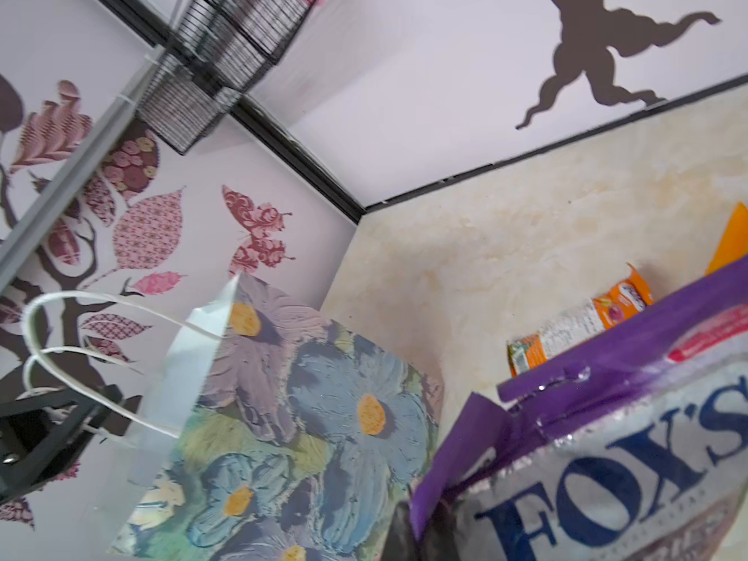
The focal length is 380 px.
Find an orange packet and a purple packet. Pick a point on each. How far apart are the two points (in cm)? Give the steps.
Orange packet: at (598, 315), depth ≈ 35.1 cm
Purple packet: at (620, 456), depth ≈ 8.7 cm
Difference across the image ≈ 12.2 cm
Depth difference = 35.1 - 8.7 = 26.4 cm
Straight-line distance = sqrt(difference across the image^2 + depth difference^2) = sqrt(12.2^2 + 26.4^2) = 29.1 cm
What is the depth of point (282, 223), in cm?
82.9
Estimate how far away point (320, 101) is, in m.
0.70
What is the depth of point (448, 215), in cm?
65.4
